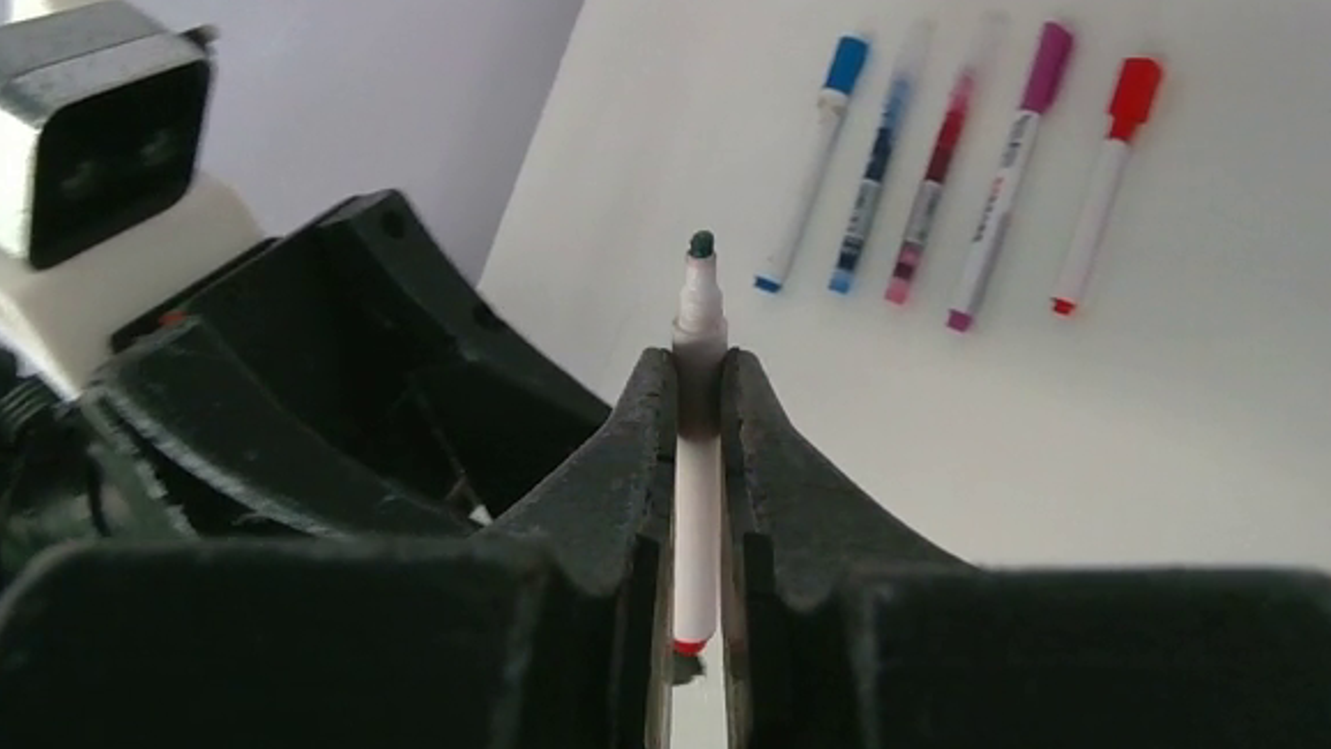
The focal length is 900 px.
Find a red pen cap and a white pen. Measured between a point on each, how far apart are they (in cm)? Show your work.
Red pen cap: at (1138, 77), depth: about 35.5 cm
White pen: at (853, 51), depth: about 48.5 cm
Difference across the image: about 10.2 cm
Depth difference = 48.5 - 35.5 = 13.0 cm
Distance = sqrt(difference across the image^2 + depth difference^2) = sqrt(10.2^2 + 13.0^2) = 16.5 cm
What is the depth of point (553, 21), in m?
0.833
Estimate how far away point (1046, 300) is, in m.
0.364
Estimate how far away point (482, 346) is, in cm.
21.7
